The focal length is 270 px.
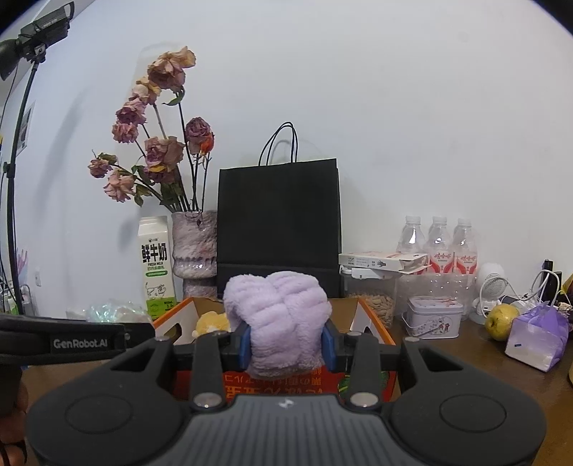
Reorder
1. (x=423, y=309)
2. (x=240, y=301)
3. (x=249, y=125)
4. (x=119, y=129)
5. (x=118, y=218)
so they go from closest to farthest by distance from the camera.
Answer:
(x=240, y=301), (x=423, y=309), (x=119, y=129), (x=249, y=125), (x=118, y=218)

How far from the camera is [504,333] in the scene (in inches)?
13.18

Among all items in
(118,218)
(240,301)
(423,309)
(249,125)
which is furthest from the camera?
(118,218)

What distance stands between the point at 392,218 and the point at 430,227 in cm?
9.0

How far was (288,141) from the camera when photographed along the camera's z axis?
58.0 centimetres

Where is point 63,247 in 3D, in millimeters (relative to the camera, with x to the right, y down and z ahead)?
(-996, -51, 878)

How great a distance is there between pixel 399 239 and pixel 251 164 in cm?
38.3

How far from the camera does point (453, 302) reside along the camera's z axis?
1.399 ft

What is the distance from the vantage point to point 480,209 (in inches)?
19.06

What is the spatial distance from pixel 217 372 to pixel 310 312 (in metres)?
0.069

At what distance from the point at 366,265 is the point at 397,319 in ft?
0.508

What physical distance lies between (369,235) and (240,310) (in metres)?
0.485

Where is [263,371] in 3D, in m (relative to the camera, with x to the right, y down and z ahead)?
(-0.012, 0.057, 0.127)

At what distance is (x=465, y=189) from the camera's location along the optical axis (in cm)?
48.9

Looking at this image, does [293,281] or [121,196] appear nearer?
[293,281]

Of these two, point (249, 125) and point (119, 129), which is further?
point (249, 125)

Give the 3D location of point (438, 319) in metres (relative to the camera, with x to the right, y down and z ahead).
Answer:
(0.273, 0.110, 0.416)

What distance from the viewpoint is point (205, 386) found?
0.202 feet

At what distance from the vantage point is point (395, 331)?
472mm

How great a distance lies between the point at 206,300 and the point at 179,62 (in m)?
0.437

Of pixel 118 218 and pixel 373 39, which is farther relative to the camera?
pixel 118 218

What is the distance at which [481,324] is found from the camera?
44.7 centimetres

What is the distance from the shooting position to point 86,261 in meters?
0.835
